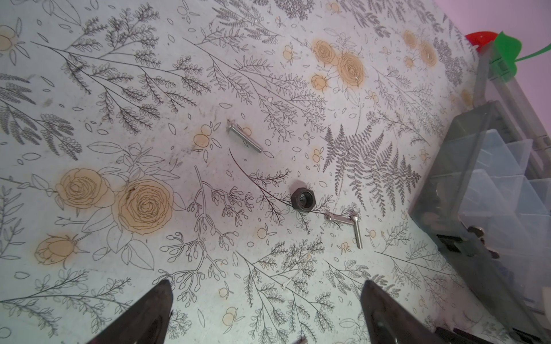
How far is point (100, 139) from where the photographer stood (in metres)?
0.143

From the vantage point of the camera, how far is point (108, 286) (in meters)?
0.135

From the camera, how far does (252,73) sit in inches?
7.63

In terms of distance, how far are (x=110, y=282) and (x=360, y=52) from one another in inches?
13.44

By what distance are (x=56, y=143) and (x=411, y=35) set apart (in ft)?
1.439

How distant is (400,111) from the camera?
0.266m

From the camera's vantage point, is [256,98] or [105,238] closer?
[105,238]

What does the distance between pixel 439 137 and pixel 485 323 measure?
0.254 meters

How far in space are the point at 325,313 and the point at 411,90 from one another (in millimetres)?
300

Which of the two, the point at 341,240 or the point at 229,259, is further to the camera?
the point at 341,240

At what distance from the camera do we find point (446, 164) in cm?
25.3

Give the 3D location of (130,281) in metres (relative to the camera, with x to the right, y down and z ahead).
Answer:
(-0.100, 0.070, 0.139)

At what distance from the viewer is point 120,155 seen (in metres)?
0.147

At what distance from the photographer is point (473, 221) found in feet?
0.879

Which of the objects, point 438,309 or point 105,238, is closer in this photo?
point 105,238

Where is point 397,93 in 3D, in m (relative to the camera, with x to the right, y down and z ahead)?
(0.178, -0.110, 0.268)

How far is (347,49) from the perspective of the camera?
0.801ft
